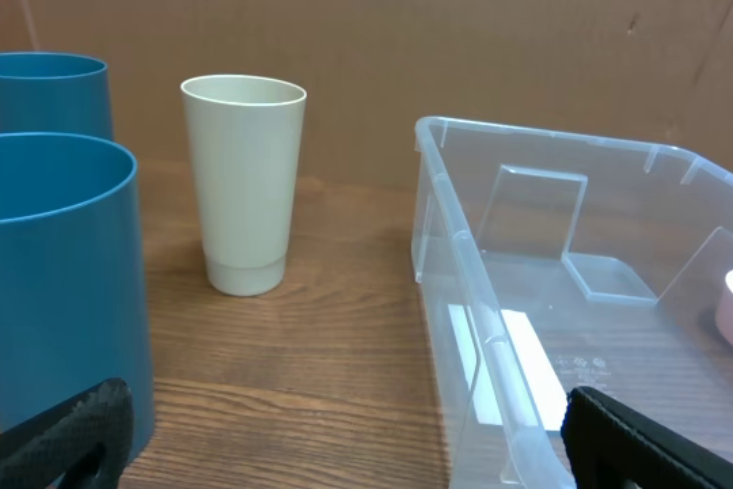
In end-effector terms, how much left/right and up/down until the tool tip points at the blue cup at [41, 90], in inches? Format: JSON Use signs: + is right and down.
=> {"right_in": -8.1, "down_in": -1.5}
Should the TCP slide left or right to align with the container at [587, 231]? Format: JSON
=> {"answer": "right"}
Along the gripper's pointing direction, would the blue cup at [41, 90] lie beyond a 6 in advance? Format: JSON
=> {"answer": true}
